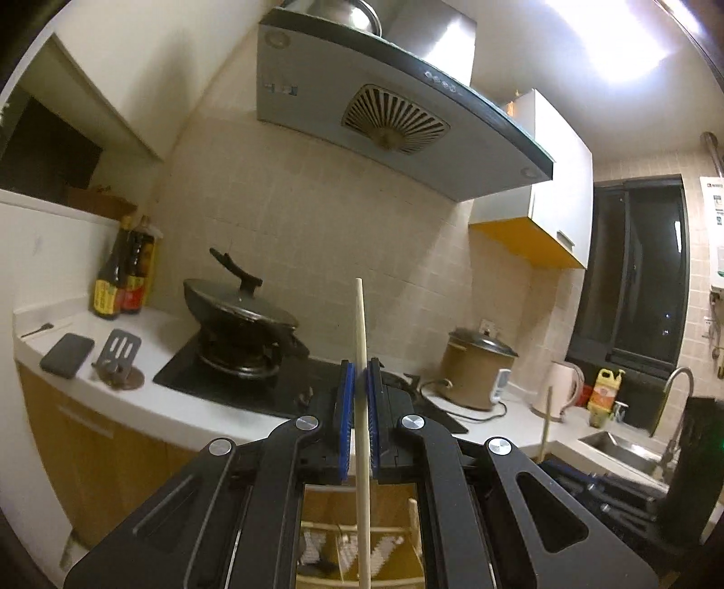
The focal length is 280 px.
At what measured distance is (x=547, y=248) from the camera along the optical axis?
39.12 inches

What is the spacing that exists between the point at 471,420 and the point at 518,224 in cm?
72.3

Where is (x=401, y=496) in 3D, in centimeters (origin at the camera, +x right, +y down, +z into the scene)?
(8.5, 42.7, 49.2)

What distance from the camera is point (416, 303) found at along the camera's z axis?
1.101m

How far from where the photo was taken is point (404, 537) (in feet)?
0.730

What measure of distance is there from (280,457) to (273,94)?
3.060 ft

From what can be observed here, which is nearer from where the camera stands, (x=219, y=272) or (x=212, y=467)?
(x=212, y=467)

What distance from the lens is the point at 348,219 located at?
972mm

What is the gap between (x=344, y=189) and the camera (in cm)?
95.2

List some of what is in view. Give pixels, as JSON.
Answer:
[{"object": "ceiling lamp", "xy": [607, 40]}]

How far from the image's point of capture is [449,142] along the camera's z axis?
0.728m

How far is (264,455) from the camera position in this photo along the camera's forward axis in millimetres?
65

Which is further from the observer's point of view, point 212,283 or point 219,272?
point 219,272

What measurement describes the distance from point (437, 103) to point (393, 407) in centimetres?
74.2

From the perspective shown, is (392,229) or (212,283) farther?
(392,229)

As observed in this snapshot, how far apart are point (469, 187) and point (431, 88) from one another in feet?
1.669

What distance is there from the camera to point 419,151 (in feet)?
2.785

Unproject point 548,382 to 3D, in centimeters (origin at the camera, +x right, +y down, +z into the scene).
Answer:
(77.7, 34.3, 93.4)
